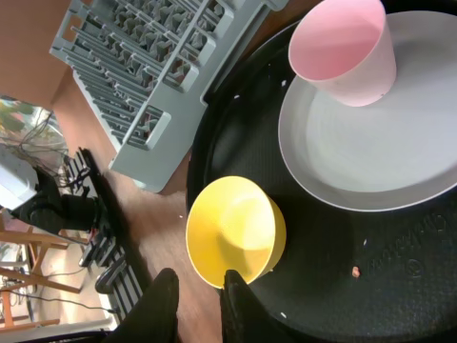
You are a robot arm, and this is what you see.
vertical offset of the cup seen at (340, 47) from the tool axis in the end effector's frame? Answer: up by 59 millimetres
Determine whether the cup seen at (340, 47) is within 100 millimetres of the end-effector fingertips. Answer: no
